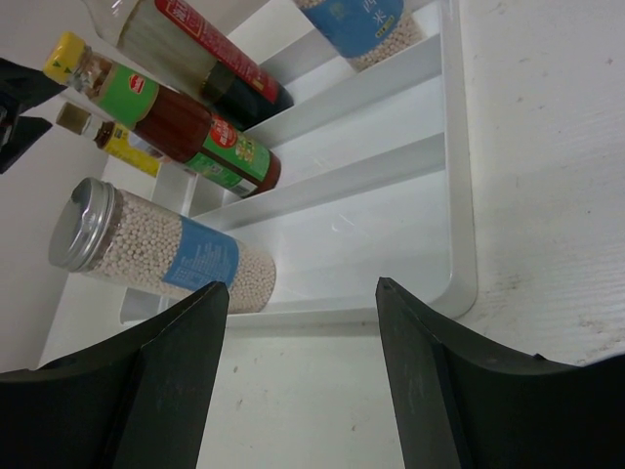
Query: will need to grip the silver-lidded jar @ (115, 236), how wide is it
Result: Roughly 5.4 centimeters.
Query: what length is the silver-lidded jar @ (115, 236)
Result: Roughly 15.7 centimeters.
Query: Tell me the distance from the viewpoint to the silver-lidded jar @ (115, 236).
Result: Roughly 22.5 centimeters.
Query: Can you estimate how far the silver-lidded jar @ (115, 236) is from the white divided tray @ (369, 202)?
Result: Roughly 16.9 centimeters.
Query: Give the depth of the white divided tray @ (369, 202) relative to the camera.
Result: Roughly 28.2 centimeters.
